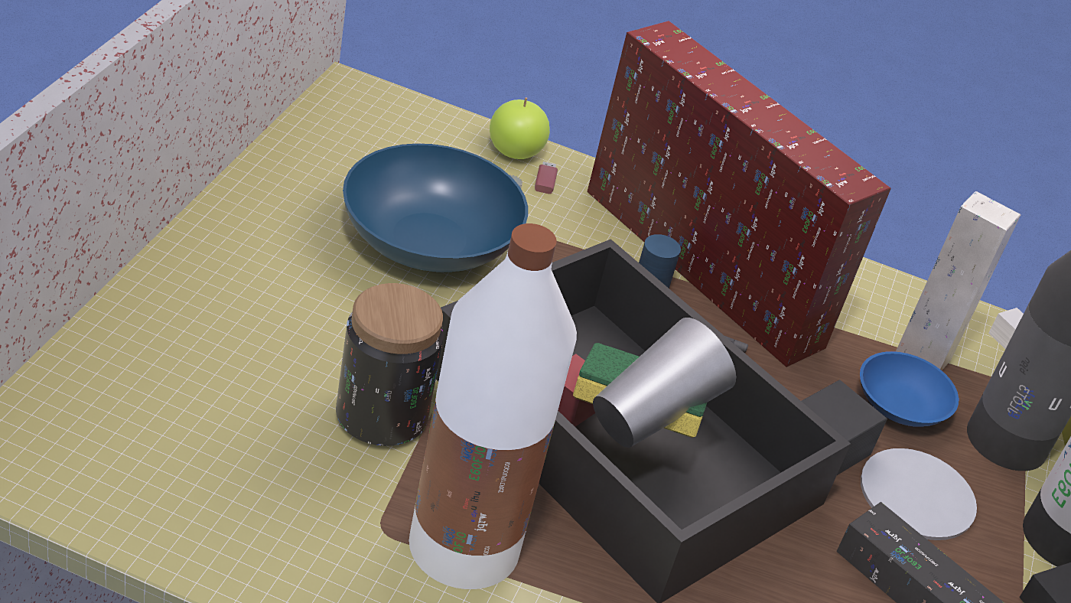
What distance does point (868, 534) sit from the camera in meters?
1.24

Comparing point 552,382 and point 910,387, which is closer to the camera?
point 552,382

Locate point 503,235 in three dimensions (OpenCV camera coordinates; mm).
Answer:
(-31, -64, 1479)

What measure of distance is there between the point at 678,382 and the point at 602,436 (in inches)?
4.72

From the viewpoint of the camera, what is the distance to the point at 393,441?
4.129 feet

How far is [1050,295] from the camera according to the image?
1284mm

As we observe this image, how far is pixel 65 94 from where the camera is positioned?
1.18 meters

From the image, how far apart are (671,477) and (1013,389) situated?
31.5 cm

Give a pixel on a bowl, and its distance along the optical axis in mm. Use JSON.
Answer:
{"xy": [908, 389], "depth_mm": 1437}

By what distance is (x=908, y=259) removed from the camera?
2900mm

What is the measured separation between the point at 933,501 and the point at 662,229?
1.241 ft

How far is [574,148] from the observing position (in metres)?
2.98

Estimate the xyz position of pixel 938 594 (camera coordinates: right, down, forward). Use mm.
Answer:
(317, 230, 1204)

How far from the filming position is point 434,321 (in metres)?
1.22

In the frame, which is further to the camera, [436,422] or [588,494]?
[588,494]

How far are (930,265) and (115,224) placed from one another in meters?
1.92

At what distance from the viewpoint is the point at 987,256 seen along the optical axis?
4.503 feet

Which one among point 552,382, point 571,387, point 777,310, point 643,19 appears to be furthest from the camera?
point 643,19
